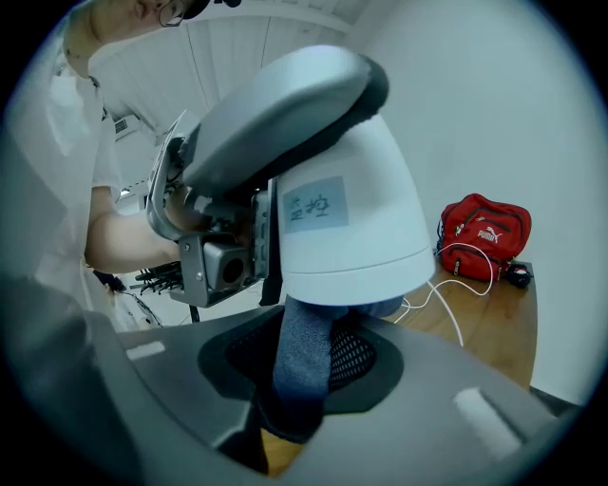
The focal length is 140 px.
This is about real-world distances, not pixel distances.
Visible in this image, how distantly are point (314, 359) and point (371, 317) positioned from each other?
3.6 centimetres

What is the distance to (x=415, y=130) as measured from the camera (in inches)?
23.20

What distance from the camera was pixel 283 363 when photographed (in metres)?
0.061

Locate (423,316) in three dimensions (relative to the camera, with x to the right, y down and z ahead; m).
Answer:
(0.297, 0.197, 0.275)

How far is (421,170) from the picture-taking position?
64.6cm

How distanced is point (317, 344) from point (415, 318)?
376 millimetres

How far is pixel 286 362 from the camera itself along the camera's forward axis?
0.061m

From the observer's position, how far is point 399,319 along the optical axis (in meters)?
0.293

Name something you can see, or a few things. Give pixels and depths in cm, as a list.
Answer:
- dark blue-grey cloth (301, 357): 6.1 cm

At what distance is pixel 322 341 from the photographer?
6.3 centimetres

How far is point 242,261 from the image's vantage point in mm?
115

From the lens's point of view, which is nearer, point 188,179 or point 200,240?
point 188,179

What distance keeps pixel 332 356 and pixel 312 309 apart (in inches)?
1.22

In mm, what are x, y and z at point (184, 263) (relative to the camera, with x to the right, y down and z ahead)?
(-103, 22, 102)

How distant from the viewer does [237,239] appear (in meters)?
0.121

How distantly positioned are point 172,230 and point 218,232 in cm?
3.7

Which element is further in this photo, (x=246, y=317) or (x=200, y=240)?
(x=200, y=240)
